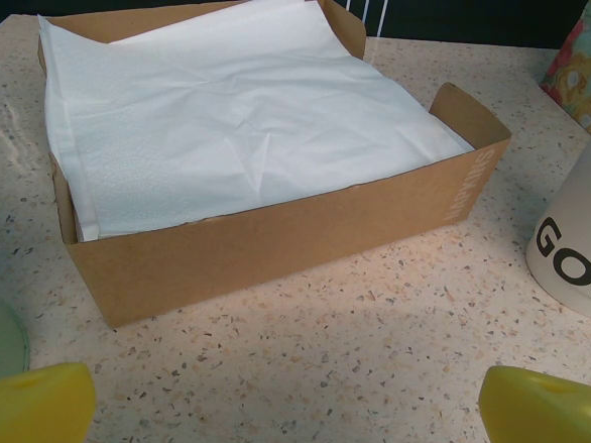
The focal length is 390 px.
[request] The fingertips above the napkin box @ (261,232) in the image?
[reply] no
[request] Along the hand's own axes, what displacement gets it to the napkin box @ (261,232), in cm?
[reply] left: 1.1 centimeters, up: 0.1 centimeters, forward: 8.2 centimeters
